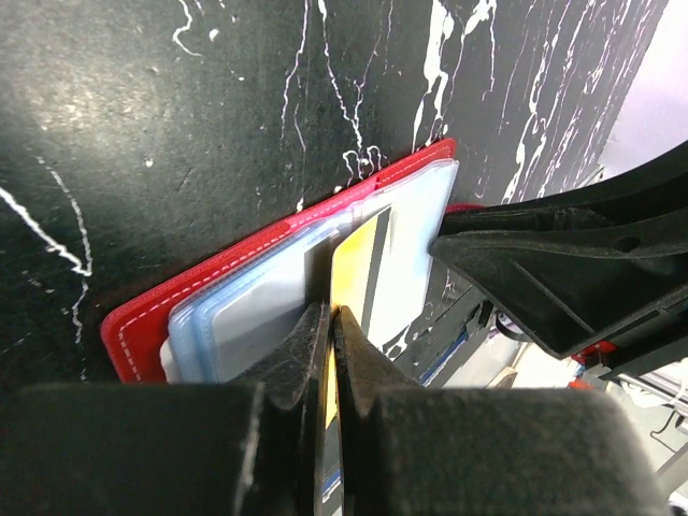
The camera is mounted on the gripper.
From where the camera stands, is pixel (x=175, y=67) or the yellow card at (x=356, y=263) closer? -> pixel (x=175, y=67)
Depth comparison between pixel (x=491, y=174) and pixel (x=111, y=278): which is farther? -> pixel (x=491, y=174)
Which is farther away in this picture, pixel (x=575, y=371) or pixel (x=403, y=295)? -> pixel (x=575, y=371)
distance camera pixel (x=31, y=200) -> 2.9 inches
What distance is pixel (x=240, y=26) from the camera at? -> 3.5 inches
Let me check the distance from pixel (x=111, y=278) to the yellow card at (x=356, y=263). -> 3.4 inches
